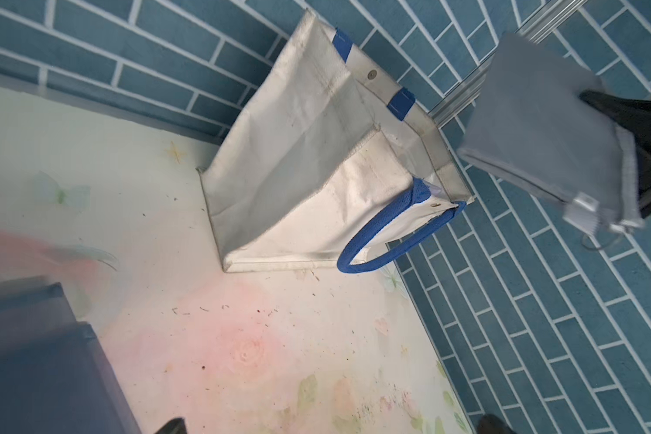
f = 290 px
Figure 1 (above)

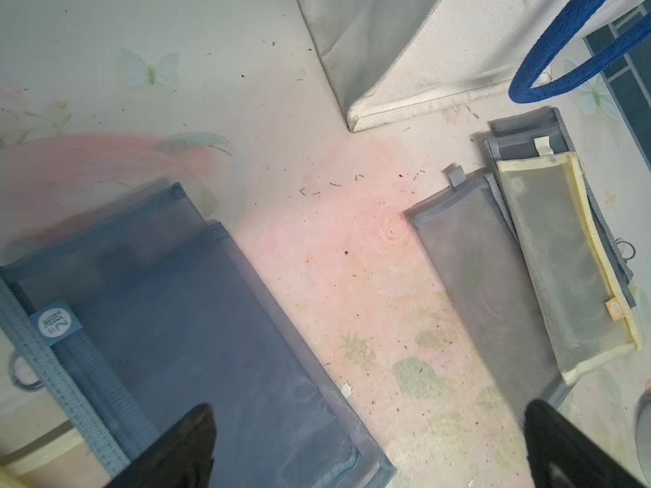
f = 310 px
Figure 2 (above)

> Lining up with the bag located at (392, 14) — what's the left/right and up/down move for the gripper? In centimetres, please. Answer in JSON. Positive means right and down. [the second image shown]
{"right_cm": 1.7, "down_cm": -11.5}
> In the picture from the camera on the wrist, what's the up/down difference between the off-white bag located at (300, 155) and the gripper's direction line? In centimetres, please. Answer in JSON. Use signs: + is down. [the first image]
{"down_cm": -3.4}
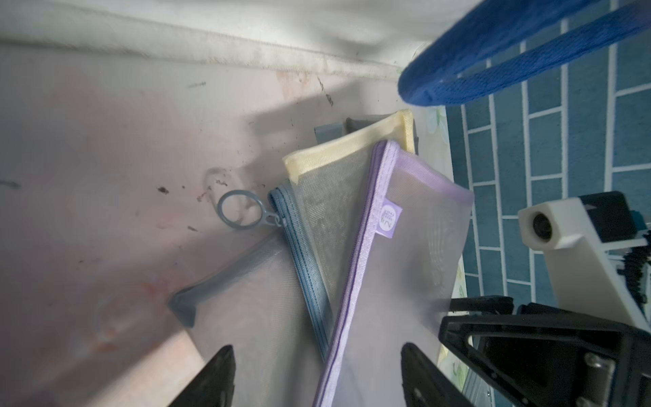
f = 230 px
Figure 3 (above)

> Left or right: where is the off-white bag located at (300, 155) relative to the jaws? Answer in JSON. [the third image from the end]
{"answer": "left"}
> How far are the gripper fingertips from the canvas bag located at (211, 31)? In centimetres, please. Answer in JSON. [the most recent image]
{"answer_cm": 13.2}
